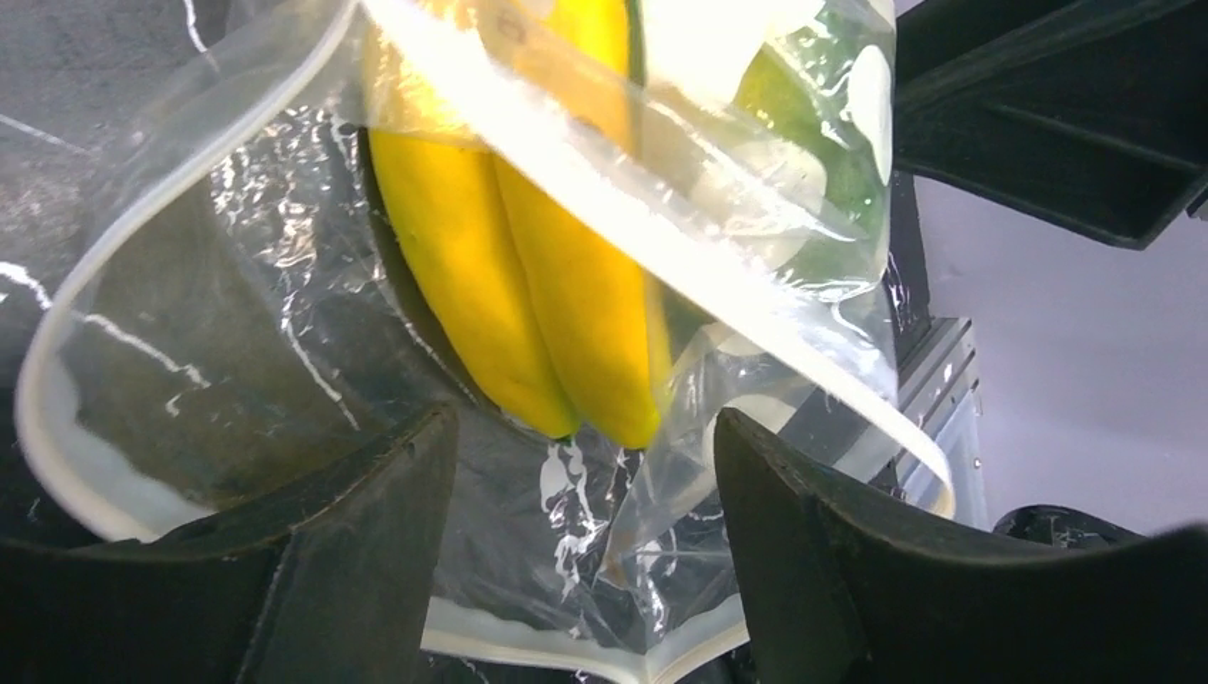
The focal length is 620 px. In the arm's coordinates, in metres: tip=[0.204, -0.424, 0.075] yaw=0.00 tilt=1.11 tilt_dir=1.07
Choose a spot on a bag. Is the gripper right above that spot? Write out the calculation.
Bag: at (241, 341)
Spot straight below the gripper: (553, 418)
Error right in the picture ≈ -0.060 m
Error up in the picture ≈ 0.019 m
Picture right, in the arm's axes = (cos(yaw), sin(yaw)) = (cos(0.00), sin(0.00)) = (1.000, 0.000)
Picture up, in the arm's axes = (-sin(yaw), cos(yaw)) = (0.000, 1.000)
Move = error right × picture right + error up × picture up = -0.060 × (1.000, 0.000) + 0.019 × (0.000, 1.000) = (-0.060, 0.019) m
Target = tip + move = (0.204, -0.424) + (-0.060, 0.019) = (0.144, -0.405) m
Distance to move = √((-0.060)² + 0.019²) = 0.063 m
Lined up (within 0.02 m)? 0.063 ≥ 0.02, so no
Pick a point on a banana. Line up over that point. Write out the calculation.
Banana: at (459, 264)
Spot straight below the gripper: (553, 418)
Error right in the picture ≈ -0.030 m
Error up in the picture ≈ 0.035 m
Picture right, in the arm's axes = (cos(yaw), sin(yaw)) = (cos(0.00), sin(0.00)) = (1.000, 0.000)
Picture up, in the arm's axes = (-sin(yaw), cos(yaw)) = (0.000, 1.000)
Move = error right × picture right + error up × picture up = -0.030 × (1.000, 0.000) + 0.035 × (0.000, 1.000) = (-0.030, 0.035) m
Target = tip + move = (0.204, -0.424) + (-0.030, 0.035) = (0.174, -0.389) m
Distance to move = √((-0.030)² + 0.035²) = 0.046 m
Lined up already (within 0.02 m)? 0.046 ≥ 0.02, so no
